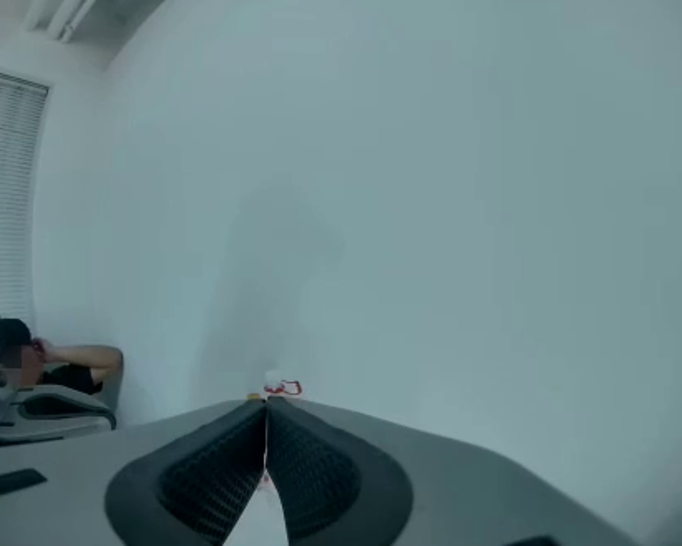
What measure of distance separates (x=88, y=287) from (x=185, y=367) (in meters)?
0.688

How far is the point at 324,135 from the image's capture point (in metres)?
0.437

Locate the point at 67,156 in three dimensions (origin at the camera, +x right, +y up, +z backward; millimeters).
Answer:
(-1308, 617, -698)

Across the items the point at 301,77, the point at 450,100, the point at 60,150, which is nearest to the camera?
the point at 450,100

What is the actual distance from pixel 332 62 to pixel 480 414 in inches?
26.94

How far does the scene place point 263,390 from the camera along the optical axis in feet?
1.610

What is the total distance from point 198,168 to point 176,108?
0.260 meters

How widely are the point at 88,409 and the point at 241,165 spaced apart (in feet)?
1.683

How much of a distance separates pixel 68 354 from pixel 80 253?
19.49 inches

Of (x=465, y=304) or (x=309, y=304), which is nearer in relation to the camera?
(x=465, y=304)

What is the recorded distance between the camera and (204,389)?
546mm

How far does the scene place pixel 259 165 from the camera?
1.567ft

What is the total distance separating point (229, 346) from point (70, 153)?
4.504 feet

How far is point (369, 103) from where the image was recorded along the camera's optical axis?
0.412 meters

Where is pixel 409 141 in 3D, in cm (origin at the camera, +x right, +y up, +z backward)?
(11.9, 21.2, -39.8)

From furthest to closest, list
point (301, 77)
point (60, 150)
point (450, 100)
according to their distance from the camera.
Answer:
point (60, 150)
point (301, 77)
point (450, 100)

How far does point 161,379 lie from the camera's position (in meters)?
0.597

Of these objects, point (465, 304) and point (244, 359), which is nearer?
point (465, 304)

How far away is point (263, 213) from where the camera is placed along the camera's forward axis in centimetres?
47.7

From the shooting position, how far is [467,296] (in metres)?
0.384

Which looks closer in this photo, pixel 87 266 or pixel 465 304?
pixel 465 304

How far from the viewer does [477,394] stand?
0.380 metres

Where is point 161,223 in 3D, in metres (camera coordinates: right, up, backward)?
(-0.491, 0.146, -0.571)
